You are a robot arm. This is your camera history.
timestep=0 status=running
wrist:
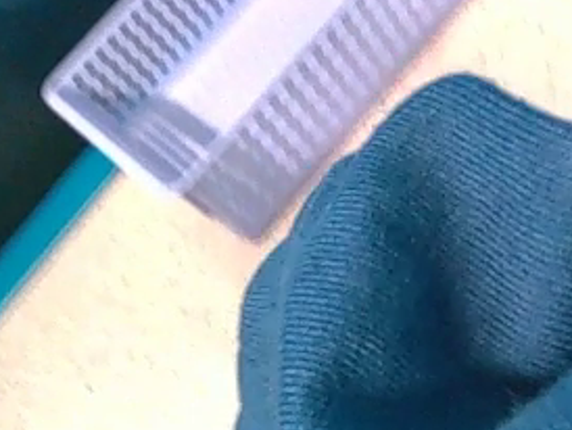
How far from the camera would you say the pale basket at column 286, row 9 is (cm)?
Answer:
73.1
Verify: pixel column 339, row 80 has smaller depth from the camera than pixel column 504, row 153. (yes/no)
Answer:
no
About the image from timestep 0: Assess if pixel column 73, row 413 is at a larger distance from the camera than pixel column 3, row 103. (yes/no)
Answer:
no
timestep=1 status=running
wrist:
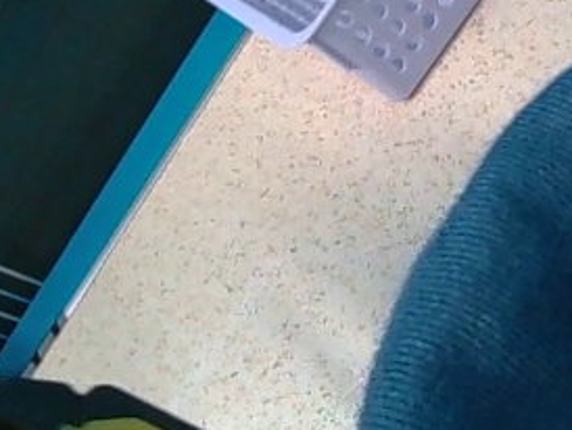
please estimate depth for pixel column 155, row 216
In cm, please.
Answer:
61.5
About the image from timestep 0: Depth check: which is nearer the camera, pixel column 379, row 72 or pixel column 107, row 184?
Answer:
pixel column 379, row 72
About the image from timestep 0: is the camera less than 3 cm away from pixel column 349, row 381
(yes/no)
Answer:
no
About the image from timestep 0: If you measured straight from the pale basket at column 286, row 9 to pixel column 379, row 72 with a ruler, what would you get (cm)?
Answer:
18.2
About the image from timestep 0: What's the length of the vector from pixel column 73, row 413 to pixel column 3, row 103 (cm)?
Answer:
30.4
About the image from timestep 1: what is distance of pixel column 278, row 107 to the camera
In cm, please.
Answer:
55.4
